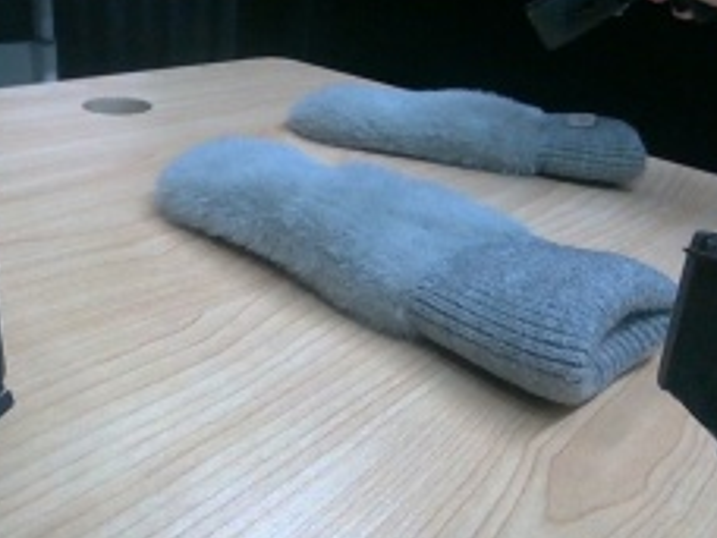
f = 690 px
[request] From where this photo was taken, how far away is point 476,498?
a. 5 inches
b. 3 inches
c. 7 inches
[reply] c.
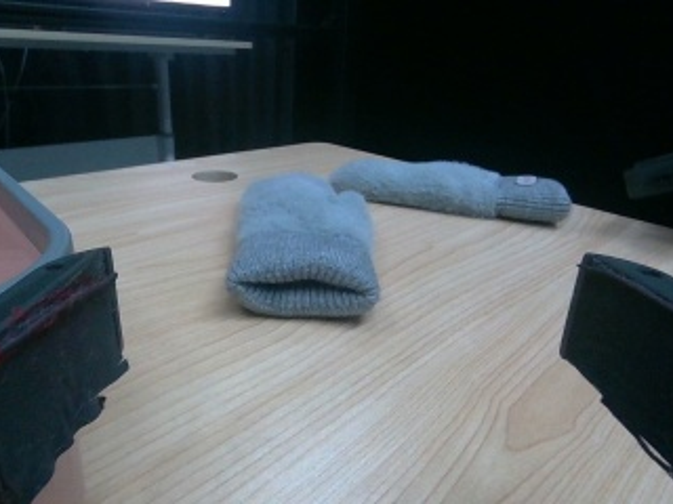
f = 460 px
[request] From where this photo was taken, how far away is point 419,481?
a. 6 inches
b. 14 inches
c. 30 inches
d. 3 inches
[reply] a.
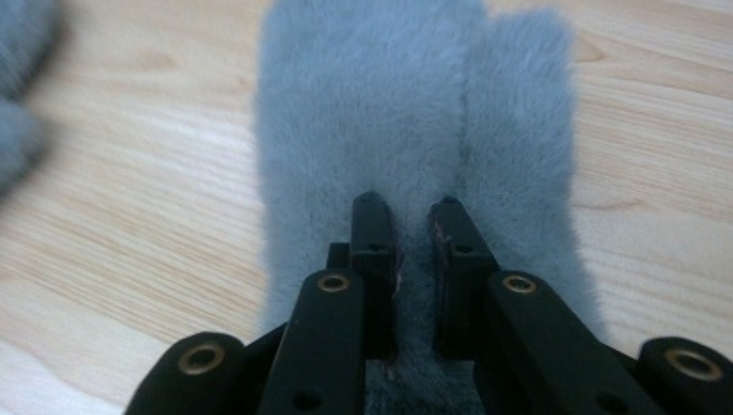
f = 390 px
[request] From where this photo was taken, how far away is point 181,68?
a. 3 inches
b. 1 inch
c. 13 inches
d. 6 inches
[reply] d.
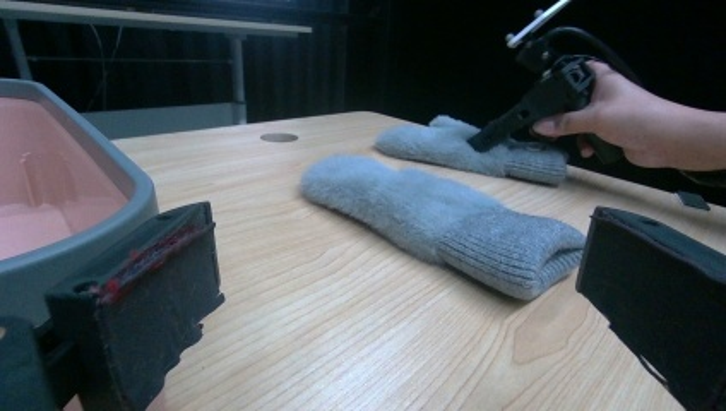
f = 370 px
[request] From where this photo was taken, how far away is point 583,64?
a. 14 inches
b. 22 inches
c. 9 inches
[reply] a.
